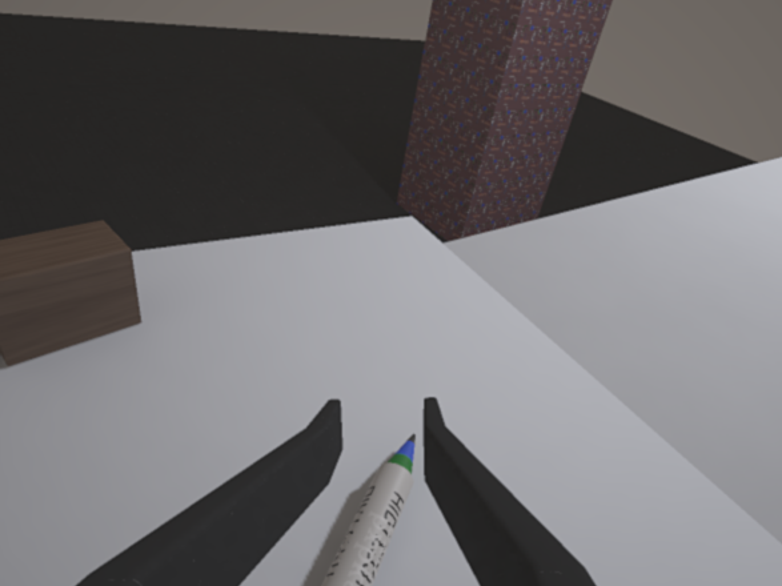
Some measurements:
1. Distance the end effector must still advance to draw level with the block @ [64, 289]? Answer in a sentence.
Looking down the gripper's axis, the fingertips are behind the block @ [64, 289] by 67 mm.
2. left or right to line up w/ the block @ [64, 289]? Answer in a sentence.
Relative to the gripper, the block @ [64, 289] is on the left.
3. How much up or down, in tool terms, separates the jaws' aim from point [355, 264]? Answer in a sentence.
The up/down offset of point [355, 264] from the tool axis, in the end effector's frame, is 35 mm up.
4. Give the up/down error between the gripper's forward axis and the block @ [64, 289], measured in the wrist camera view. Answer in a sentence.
The tool-frame vertical offset from the gripper line to the block @ [64, 289] comes out to 32 mm up.
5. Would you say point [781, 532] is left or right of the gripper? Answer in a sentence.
Relative to the gripper, point [781, 532] is on the right.
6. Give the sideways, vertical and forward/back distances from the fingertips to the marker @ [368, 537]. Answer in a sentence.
I can touch the marker @ [368, 537] with my fingertips by moving 6 mm left, 44 mm down and 12 mm forward.
